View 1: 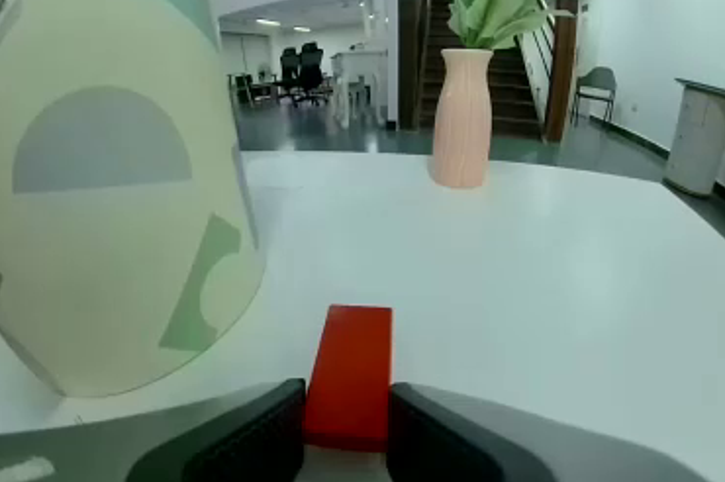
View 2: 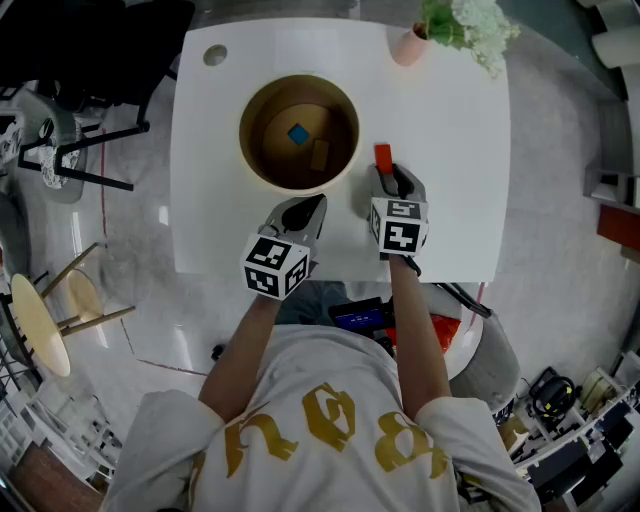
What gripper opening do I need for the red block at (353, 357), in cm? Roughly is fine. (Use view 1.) 3 cm
